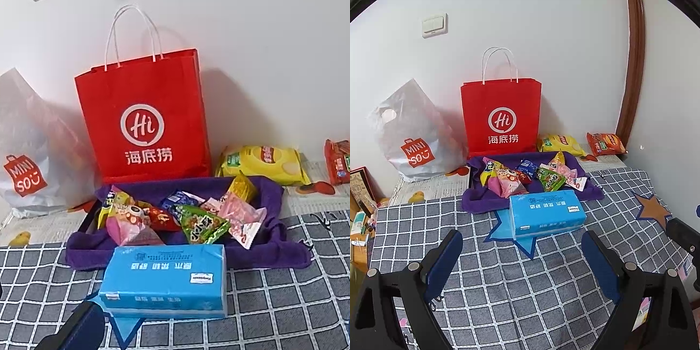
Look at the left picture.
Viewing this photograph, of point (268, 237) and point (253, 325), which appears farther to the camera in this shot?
point (268, 237)

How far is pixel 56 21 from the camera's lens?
22.98 inches

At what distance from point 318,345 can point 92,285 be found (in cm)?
32.9

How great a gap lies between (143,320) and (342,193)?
440 mm

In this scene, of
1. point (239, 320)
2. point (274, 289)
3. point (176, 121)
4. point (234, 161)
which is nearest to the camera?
point (239, 320)

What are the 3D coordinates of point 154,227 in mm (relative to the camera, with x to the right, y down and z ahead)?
(-35, 86, 486)

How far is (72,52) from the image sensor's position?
61.7 cm

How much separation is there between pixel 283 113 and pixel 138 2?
0.401m

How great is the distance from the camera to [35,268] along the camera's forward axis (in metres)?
0.476

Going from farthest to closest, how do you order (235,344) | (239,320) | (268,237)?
(268,237), (239,320), (235,344)

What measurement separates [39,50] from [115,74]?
270 mm

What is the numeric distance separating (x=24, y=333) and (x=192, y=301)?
0.864 feet

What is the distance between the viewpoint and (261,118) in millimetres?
639

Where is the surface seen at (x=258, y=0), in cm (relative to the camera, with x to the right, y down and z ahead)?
(15.0, -36.4, 52.3)

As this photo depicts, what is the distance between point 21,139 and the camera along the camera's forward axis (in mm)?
532

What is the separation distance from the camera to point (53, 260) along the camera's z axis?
485 millimetres

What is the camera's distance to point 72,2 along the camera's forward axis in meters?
0.560

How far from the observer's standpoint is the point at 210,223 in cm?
43.6

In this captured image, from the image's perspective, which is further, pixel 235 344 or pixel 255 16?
pixel 255 16

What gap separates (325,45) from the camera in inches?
21.32

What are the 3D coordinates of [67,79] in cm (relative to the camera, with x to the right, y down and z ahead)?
(-25.5, -22.7, 64.6)

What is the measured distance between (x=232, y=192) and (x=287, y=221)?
106 millimetres

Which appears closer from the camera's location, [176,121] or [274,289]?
[274,289]
